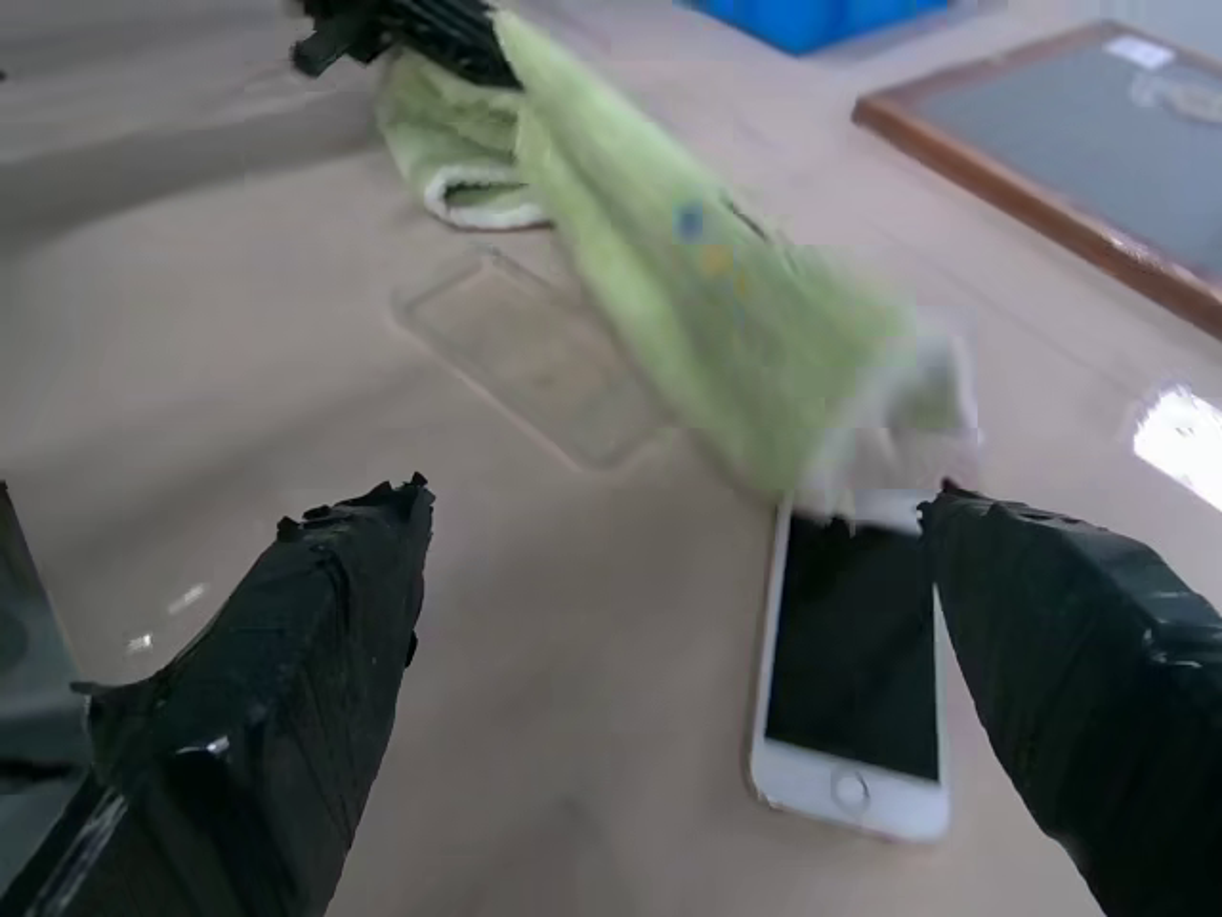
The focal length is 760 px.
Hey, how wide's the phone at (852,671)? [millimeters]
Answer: 56 millimeters
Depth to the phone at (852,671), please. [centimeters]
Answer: 22.1 centimeters
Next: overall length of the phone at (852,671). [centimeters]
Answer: 9.4 centimeters
